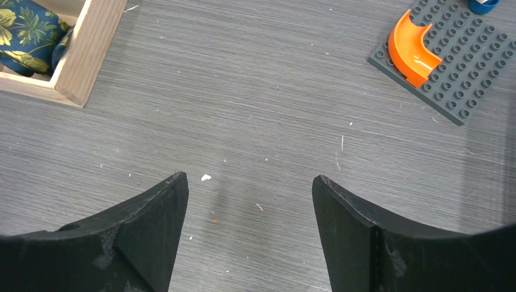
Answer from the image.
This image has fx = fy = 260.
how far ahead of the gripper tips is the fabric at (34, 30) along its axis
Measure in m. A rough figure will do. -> 0.16m
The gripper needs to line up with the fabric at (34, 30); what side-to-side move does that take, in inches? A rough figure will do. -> left 8in
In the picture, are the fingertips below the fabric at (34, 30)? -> yes
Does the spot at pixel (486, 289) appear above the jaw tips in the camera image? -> no
